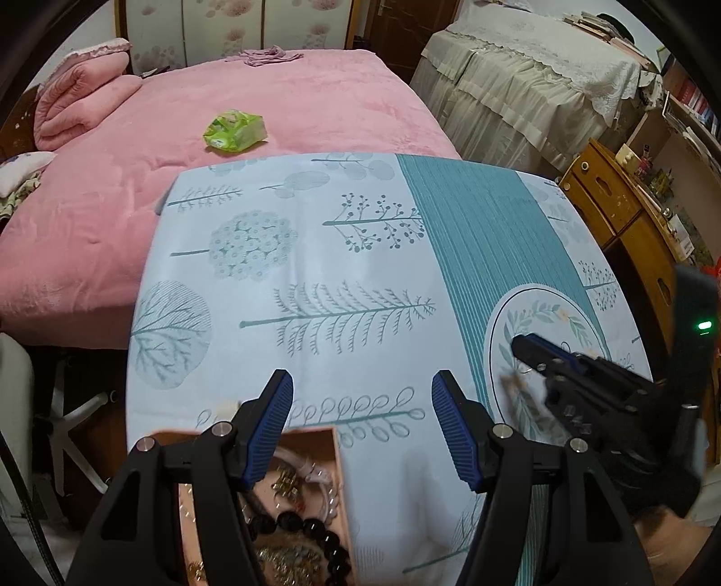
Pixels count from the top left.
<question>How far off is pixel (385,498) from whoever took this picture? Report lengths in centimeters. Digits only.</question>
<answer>16.0</answer>
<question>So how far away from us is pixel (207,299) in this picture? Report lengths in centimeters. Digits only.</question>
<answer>21.2</answer>
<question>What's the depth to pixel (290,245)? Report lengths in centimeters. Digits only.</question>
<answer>24.8</answer>
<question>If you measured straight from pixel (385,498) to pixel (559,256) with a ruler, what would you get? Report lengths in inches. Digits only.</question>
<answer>14.1</answer>
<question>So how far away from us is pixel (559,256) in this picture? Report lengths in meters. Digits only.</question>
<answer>0.305</answer>
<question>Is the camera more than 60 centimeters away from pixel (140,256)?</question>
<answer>no</answer>
